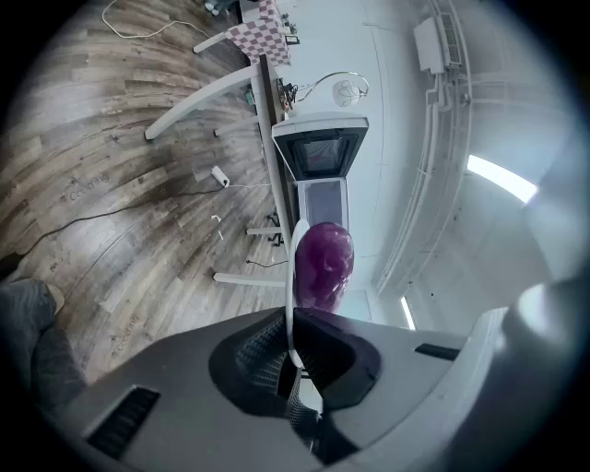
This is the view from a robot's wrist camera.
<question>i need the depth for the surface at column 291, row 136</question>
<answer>roughly 0.307 metres</answer>
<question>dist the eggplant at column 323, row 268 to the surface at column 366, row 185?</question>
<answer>roughly 2.925 metres</answer>
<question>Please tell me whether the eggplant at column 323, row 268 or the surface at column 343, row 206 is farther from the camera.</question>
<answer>the surface at column 343, row 206</answer>
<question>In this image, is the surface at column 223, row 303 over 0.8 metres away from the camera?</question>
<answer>yes</answer>
